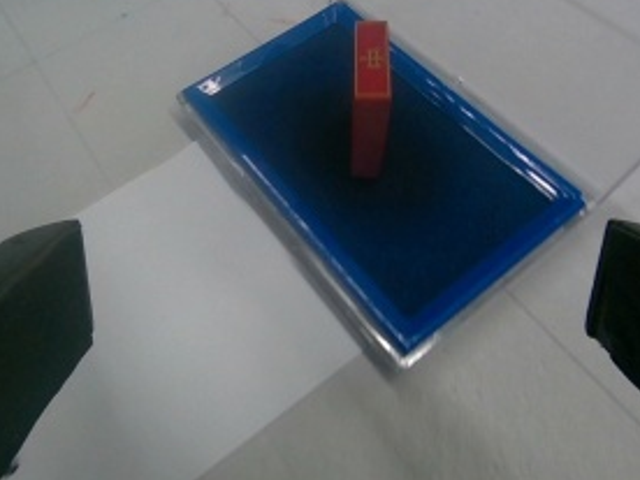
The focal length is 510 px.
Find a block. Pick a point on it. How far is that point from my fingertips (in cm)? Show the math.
Where the fingertips would meet: pixel (331, 235), depth ≈ 11.2 cm
Block: pixel (372, 96), depth ≈ 14.2 cm
Forward = object depth − fingertip depth = 14.2 − 11.2 = 3.0 cm
Right of the fingertips ≈ 1.4 cm
Down from the fingertips ≈ -3.7 cm
Total distance = √(forward² + right² + down²) = √(3.0² + 1.4² + (-3.7)²) = 5.0 cm
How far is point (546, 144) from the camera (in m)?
0.199
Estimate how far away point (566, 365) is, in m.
0.158
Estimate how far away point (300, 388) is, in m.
0.161
